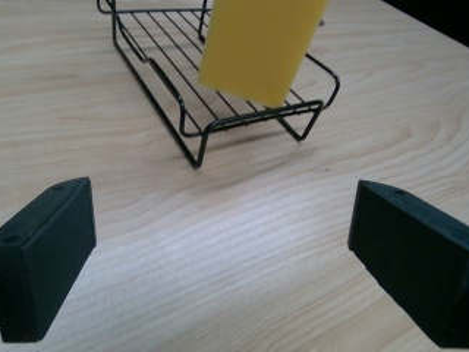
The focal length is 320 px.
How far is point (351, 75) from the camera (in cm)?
38.7
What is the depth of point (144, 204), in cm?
21.1
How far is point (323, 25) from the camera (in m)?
0.486
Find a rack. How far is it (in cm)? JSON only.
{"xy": [161, 33], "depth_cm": 37.9}
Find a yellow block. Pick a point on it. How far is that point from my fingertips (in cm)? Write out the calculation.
Where the fingertips would meet: at (217, 197), depth: about 11.4 cm
Yellow block: at (260, 31), depth: about 21.1 cm
Forward = object depth - fingertip depth = 21.1 - 11.4 = 9.7 cm
Right of the fingertips: about 3.7 cm
Down from the fingertips: about -10.4 cm
Straight-line distance = sqrt(forward^2 + right^2 + down^2) = sqrt(9.7^2 + 3.7^2 + (-10.4)^2) = 14.7 cm
